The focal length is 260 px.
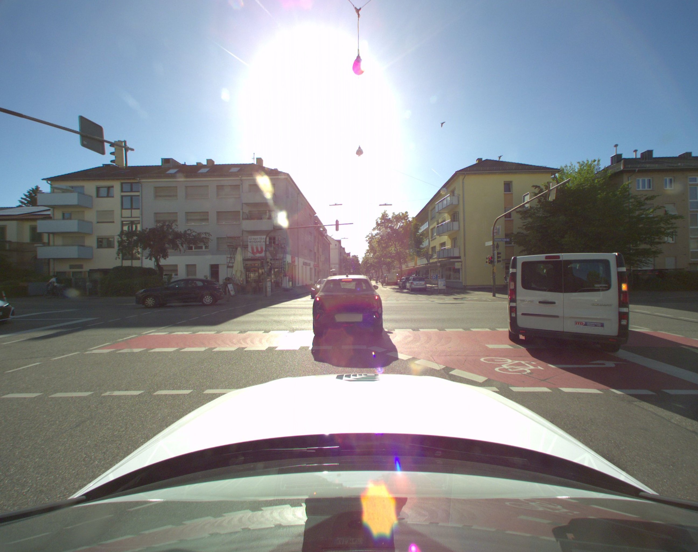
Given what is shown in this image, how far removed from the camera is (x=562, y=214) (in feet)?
69.9

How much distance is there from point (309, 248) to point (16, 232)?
31744 millimetres

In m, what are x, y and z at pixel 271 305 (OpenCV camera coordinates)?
(-4.28, 1.60, 13.50)

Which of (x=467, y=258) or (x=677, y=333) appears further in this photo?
(x=467, y=258)

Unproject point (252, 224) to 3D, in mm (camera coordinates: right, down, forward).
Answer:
(-10359, -5060, 26679)

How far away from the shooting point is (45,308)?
1411cm

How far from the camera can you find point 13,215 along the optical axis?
30.2 meters

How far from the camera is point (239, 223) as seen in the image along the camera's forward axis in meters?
28.2

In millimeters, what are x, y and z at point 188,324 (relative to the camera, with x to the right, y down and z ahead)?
(-5437, 1620, 8582)

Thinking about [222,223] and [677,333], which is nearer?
[677,333]

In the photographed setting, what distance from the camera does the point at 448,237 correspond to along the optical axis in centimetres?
3148

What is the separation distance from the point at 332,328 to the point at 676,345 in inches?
307

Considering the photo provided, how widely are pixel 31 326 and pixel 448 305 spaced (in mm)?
16192

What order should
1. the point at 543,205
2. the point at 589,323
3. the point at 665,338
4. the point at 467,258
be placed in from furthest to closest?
the point at 467,258
the point at 543,205
the point at 665,338
the point at 589,323

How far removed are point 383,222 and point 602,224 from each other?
876 inches

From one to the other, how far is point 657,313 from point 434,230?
29.5 m

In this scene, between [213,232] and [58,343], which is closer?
[58,343]

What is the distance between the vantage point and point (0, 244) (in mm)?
27990

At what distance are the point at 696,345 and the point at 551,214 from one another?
21.1m

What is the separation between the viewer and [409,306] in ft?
39.9

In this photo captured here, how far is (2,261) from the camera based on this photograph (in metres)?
24.9

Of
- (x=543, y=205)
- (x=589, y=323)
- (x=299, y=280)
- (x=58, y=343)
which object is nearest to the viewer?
(x=589, y=323)

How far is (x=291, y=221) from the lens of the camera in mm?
29951
